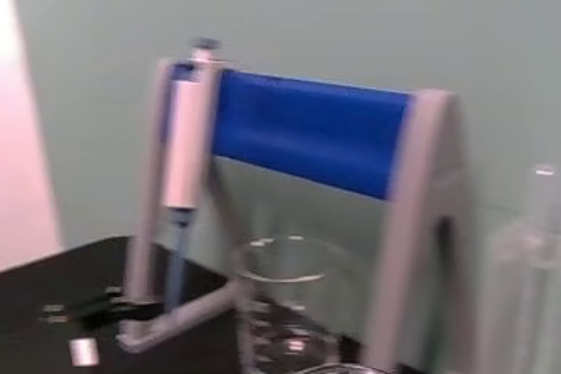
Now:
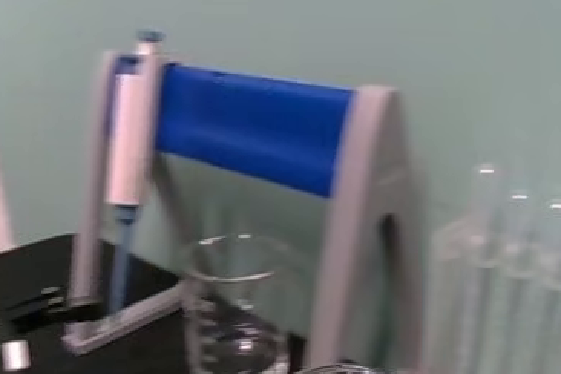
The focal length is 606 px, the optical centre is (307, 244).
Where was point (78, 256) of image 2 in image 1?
[135, 258]
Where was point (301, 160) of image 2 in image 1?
[358, 163]
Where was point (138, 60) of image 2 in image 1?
[195, 67]
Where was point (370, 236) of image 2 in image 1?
[426, 238]
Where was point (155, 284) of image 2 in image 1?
[207, 284]
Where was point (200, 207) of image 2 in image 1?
[249, 209]
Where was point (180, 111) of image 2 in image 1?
[236, 116]
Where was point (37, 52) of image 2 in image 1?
[90, 60]
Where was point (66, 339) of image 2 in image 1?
[120, 338]
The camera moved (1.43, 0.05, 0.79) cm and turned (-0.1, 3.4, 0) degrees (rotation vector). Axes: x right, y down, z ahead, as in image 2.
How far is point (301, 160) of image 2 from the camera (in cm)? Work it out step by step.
Match in image 1: (358, 163)
Lens distortion: small
Corrected for the turn = (358, 163) rotated by (0.1, -3.4, 0) degrees = (322, 162)
Disparity in x = 322 - 301 = 21 px
Pixels from centre = 322 - 307 = 15 px
Depth = (focal length * move right - pixels from centre * move ahead) / disparity = (606 * 1.43 - 15 * 0.79) / 21 = (866.58 - 11.85) / 21 = 854.73 / 21 = 40.7 cm
